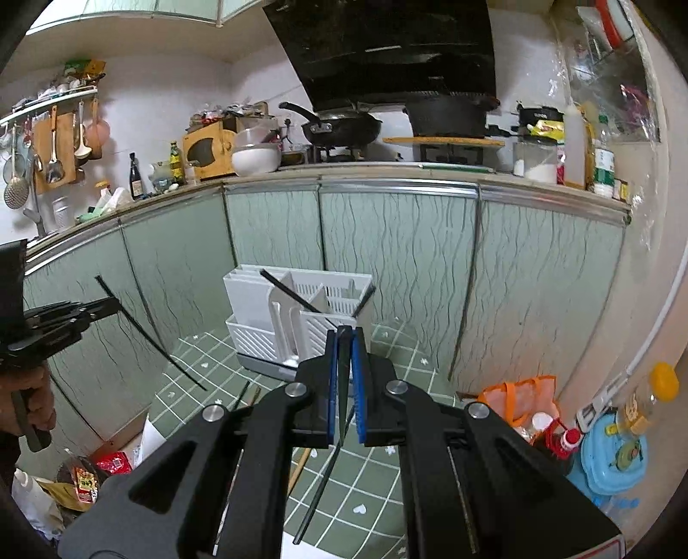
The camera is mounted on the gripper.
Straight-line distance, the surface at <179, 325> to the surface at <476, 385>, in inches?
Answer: 42.5 in.
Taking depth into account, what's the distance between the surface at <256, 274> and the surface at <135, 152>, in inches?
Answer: 48.7 in.
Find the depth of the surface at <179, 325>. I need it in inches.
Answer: 33.6 in.
